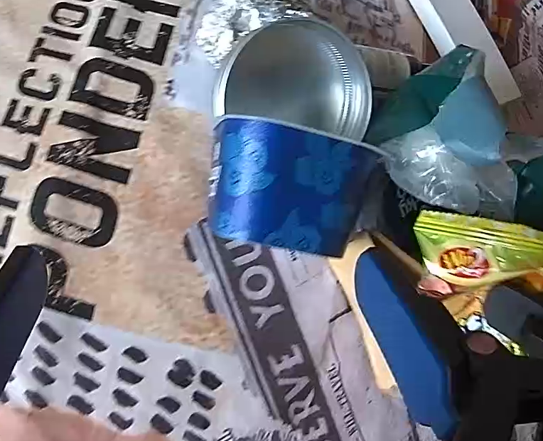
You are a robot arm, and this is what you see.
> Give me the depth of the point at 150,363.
180 millimetres
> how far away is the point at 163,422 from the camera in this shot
178 millimetres
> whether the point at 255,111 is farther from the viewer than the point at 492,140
yes
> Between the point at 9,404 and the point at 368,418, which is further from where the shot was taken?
the point at 368,418
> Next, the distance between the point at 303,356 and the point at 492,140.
124 millimetres
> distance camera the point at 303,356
200 millimetres
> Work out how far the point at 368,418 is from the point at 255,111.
161 millimetres
